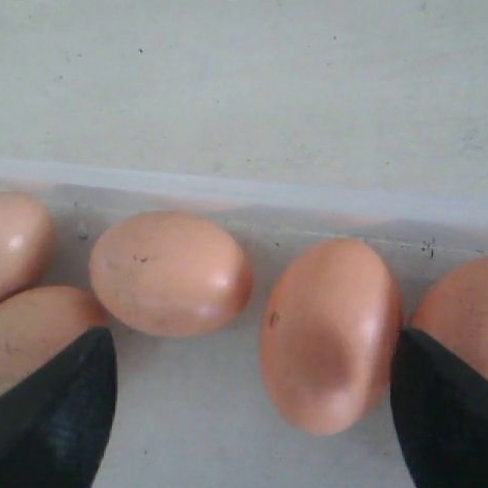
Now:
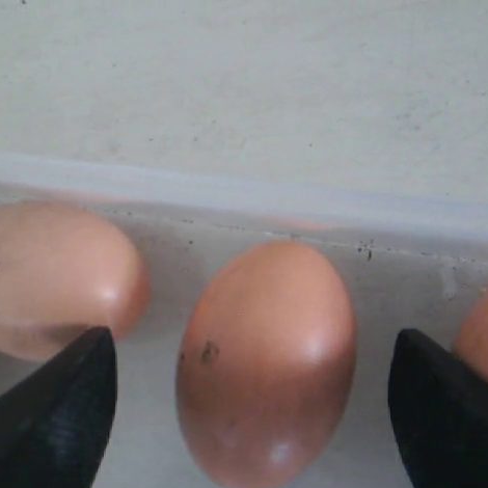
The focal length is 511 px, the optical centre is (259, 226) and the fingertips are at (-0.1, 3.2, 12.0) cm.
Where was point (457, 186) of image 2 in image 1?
out of view
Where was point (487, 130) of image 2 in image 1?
out of view
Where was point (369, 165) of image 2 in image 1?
[436, 179]
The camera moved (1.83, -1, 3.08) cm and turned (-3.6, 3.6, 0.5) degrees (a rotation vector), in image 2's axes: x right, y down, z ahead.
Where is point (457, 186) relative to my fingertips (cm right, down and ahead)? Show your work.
Same point in image 1: out of view, so can't triangulate
Depth: about 13.8 cm
Right of the camera = (x - centre x) * depth / focal length = (457 - 259) * 13.8 / 511 = 5.3 cm
Down from the camera = (y - centre y) * depth / focal length = (186 - 226) * 13.8 / 511 = -1.1 cm
Offset = (right, down, depth) - fingertips = (5.3, -1.1, 13.8) - (-0.1, 3.2, 12.0) = (5.4, -4.3, 1.8) cm
If I closed now, would that point be between the fingertips? no
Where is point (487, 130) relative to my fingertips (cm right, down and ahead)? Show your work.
Same point in image 1: out of view, so can't triangulate
Depth: about 13.7 cm
Right of the camera = (x - centre x) * depth / focal length = (487 - 259) * 13.7 / 511 = 6.1 cm
Down from the camera = (y - centre y) * depth / focal length = (130 - 226) * 13.7 / 511 = -2.6 cm
Offset = (right, down, depth) - fingertips = (6.1, -2.6, 13.7) - (-0.1, 3.2, 12.0) = (6.2, -5.8, 1.7) cm
If I closed now, would that point be between the fingertips? no
